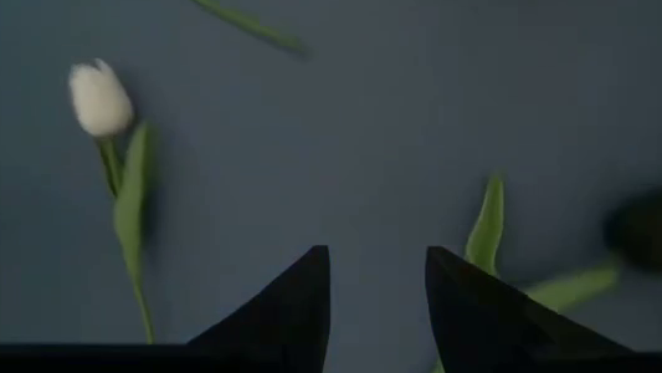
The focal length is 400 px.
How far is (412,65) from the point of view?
23.5 cm

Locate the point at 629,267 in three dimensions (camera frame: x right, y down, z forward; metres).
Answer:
(0.152, 0.041, 0.199)

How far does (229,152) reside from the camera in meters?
0.271

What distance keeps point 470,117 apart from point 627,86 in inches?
3.09

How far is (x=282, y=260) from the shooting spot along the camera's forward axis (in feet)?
0.853

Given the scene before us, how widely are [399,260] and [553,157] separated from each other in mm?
102

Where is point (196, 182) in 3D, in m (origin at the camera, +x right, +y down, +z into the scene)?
(-0.092, -0.003, 0.279)

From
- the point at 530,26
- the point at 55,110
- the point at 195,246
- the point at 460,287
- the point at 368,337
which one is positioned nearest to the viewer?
the point at 460,287

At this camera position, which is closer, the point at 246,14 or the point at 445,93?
the point at 445,93

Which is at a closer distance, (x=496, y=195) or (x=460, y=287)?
(x=460, y=287)

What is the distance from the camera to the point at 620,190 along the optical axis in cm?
20.2

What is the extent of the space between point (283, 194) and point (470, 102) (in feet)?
0.410

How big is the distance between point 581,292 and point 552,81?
11.0cm

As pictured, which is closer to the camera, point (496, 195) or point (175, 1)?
point (496, 195)

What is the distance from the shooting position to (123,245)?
0.929 ft

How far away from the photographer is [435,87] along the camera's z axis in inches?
9.08

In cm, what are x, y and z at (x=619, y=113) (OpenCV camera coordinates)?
(14.8, -3.7, 20.3)

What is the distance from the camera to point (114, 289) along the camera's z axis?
301 mm

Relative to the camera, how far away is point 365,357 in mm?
244

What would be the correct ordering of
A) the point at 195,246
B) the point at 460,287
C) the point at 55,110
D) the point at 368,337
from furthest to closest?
1. the point at 55,110
2. the point at 195,246
3. the point at 368,337
4. the point at 460,287

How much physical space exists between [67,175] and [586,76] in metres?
0.356

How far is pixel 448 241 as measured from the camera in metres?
0.229

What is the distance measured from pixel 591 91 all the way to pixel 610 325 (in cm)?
12.2
